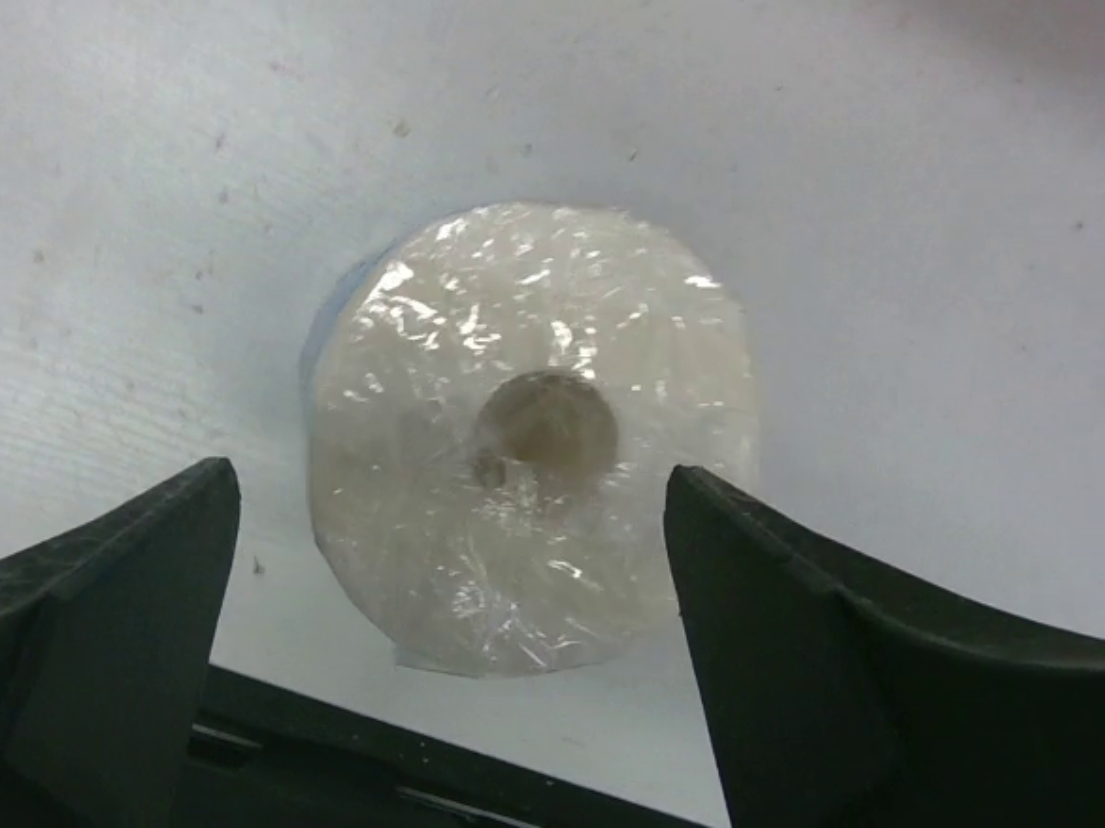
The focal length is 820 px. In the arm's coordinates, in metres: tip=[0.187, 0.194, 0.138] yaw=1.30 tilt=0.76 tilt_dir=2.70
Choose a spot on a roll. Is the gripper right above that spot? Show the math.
Roll: at (523, 364)
Spot straight below the gripper: (428, 442)
Error right in the image ≈ 0.021 m
Error up in the image ≈ 0.017 m
Image right, in the arm's axes = (cos(yaw), sin(yaw)) = (cos(1.30), sin(1.30)) = (0.267, 0.964)
Image up, in the arm's axes = (-sin(yaw), cos(yaw)) = (-0.964, 0.267)
Move = error right · image right + error up · image up = 0.021 · (0.267, 0.964) + 0.017 · (-0.964, 0.267) = (-0.011, 0.025) m
Goal = tip + move = (0.187, 0.194) + (-0.011, 0.025) = (0.176, 0.219) m
Distance to move = √((-0.011)² + 0.025²) = 0.027 m
Lined up (within 0.02 m)? 0.027 ≥ 0.02, so no
